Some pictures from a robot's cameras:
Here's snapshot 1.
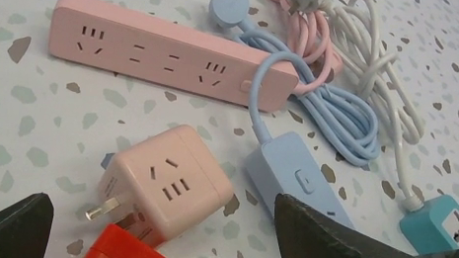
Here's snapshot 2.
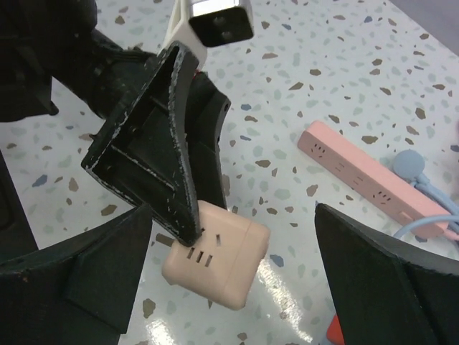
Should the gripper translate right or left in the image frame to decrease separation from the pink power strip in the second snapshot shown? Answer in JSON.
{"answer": "right"}
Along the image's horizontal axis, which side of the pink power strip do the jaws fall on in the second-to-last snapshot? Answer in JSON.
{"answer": "right"}
